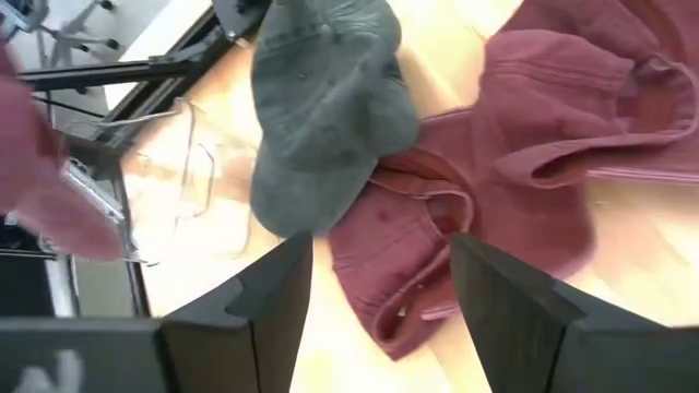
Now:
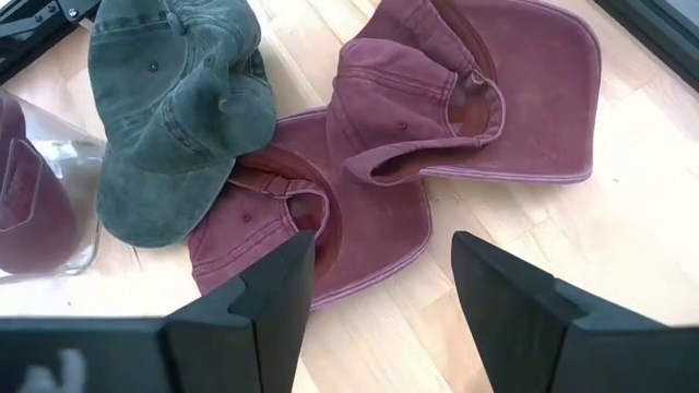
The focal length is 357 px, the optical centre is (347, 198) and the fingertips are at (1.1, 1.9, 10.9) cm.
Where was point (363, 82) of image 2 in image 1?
[514, 77]
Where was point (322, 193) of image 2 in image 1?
[465, 195]
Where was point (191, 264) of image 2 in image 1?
[332, 258]
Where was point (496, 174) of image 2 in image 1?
[689, 177]
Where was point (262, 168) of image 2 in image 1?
[402, 169]
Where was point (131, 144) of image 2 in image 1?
[284, 146]
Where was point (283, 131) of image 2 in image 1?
[425, 132]
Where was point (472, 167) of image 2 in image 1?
[655, 168]
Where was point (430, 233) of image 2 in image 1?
[591, 240]
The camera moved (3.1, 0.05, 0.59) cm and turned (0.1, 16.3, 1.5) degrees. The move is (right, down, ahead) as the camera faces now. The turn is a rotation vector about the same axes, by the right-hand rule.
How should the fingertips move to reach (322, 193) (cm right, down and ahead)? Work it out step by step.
Same point in image 1: (465, 195)
Lens distortion: small
With the camera's turn undone = (465, 195) rotated by (-0.1, -16.3, -1.5) degrees = (359, 194)
Parallax in x = 359 - 322 = 37 px
Pixels from centre = 359 - 347 = 12 px
Depth = (focal length * move right - pixels from centre * move ahead) / parallax = (357 * 3.1 - 12 * 0.59) / 37 = (1106.7 - 7.08) / 37 = 1099.62 / 37 = 29.7 cm
Right of the camera = (x - centre x) * depth / focal length = (322 - 347) * 29.7 / 357 = -2.1 cm
Down from the camera = (y - centre y) * depth / focal length = (193 - 198) * 29.7 / 357 = -0.4 cm
From the fingertips = (right, down, depth) - fingertips = (-2.1, -0.4, 29.7) - (1.1, 1.9, 10.9) = (-3.2, -2.3, 18.8) cm
Between the fingers? no
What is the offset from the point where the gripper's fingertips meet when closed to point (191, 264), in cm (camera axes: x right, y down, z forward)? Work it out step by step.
Same point in image 1: (332, 258)
Lens distortion: small
With the camera's turn undone = (332, 258) rotated by (-0.1, -16.3, -1.5) degrees = (228, 264)
Parallax in x = 228 - 191 = 37 px
Pixels from centre = 228 - 347 = -119 px
Depth = (focal length * move right - pixels from centre * move ahead) / parallax = (357 * 3.1 - (-119) * 0.59) / 37 = (1106.7 - (-70.21)) / 37 = 1176.91 / 37 = 31.8 cm
Right of the camera = (x - centre x) * depth / focal length = (191 - 347) * 31.8 / 357 = -13.9 cm
Down from the camera = (y - centre y) * depth / focal length = (264 - 198) * 31.8 / 357 = 5.9 cm
From the fingertips = (right, down, depth) - fingertips = (-13.9, 5.9, 31.8) - (1.1, 1.9, 10.9) = (-15.0, 4.0, 20.9) cm
Between the fingers? no
